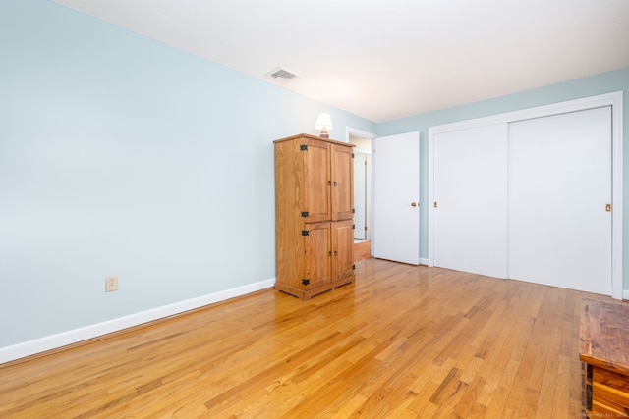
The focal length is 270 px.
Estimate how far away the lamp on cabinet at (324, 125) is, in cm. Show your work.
Edge pixels: (323, 113), (323, 138)
Actual span ≈ 31.0 cm
Span in pixels = 138 - 113 = 25 px
Distance from the camera = focal length · actual span / span in pixels = 270 · 31.0 / 25 = 334.8 cm
